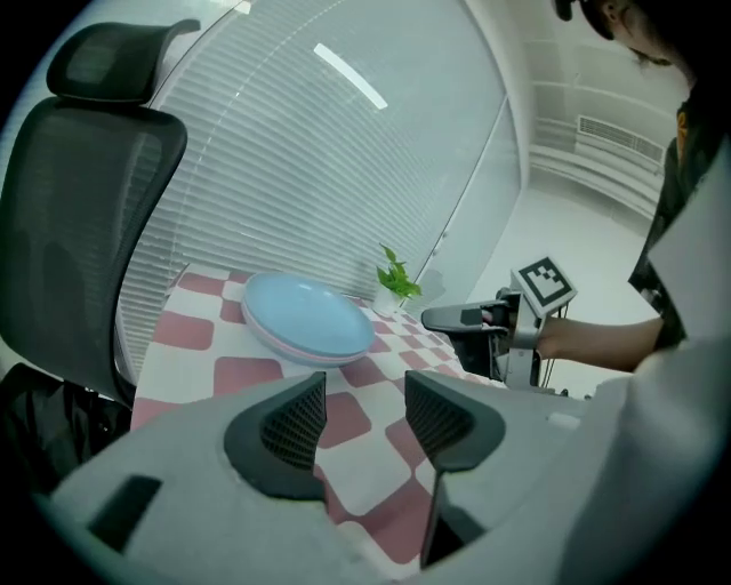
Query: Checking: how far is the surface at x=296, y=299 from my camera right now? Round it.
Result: 37 centimetres.
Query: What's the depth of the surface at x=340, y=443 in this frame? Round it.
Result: 15 centimetres.
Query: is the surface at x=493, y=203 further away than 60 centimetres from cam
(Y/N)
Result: Y.
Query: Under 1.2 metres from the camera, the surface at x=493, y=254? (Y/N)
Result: N.
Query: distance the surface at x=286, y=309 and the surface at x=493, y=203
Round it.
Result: 157 centimetres.
